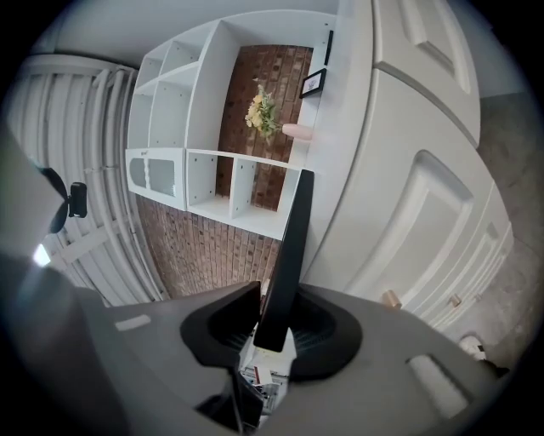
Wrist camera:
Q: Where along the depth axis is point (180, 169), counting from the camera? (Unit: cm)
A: Approximately 47.4 cm
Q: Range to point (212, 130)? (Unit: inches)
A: Approximately 21.9 in
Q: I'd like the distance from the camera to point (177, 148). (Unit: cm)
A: Approximately 43.9 cm
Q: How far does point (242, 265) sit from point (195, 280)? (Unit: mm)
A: Approximately 827 mm
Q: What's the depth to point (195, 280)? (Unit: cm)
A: Approximately 134.0 cm
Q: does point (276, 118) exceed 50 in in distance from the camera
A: No
